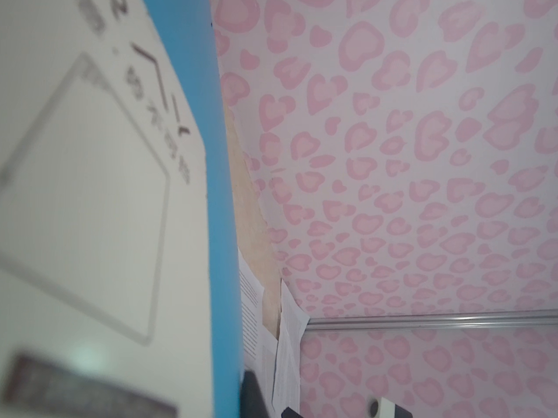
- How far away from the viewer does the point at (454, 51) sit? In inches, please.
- Roughly 21.4 in
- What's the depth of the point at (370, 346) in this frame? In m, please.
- Roughly 0.984 m
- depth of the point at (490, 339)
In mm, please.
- Roughly 947 mm
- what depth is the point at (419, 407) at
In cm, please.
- Roughly 85.4 cm
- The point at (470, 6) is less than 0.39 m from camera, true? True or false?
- False
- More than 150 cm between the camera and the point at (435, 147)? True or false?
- False
